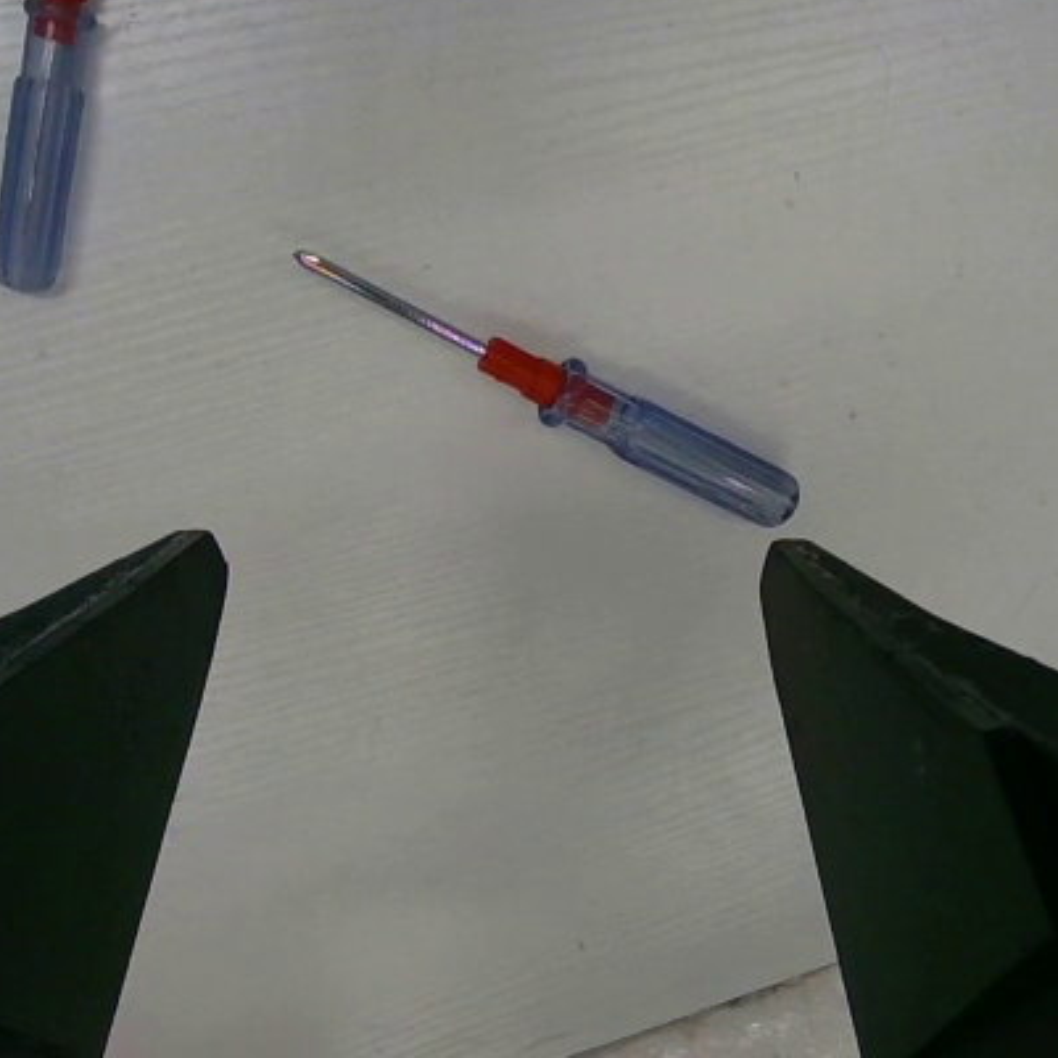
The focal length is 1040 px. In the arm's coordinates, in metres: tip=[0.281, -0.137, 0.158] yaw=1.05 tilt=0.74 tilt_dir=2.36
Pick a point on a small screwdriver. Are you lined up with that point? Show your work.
Small screwdriver: at (650, 436)
Where the gripper would land if lowered straight down: (393, 416)
Offset right in the image: about 0.069 m
Offset up in the image: about -0.005 m
Image right, in the arm's axes = (cos(yaw), sin(yaw)) = (cos(1.05), sin(1.05)) = (0.498, 0.867)
Image up, in the arm's axes = (-sin(yaw), cos(yaw)) = (-0.867, 0.498)
Move = offset right * image right + offset up * image up = 0.069 * (0.498, 0.867) + (-0.005) * (-0.867, 0.498) = (0.039, 0.057) m
New position = tip + move = (0.281, -0.137) + (0.039, 0.057) = (0.320, -0.080) m
Distance to move = sqrt(0.039^2 + 0.057^2) = 0.069 m
Lined up (within 0.02 m)? 0.069 >= 0.02, so no
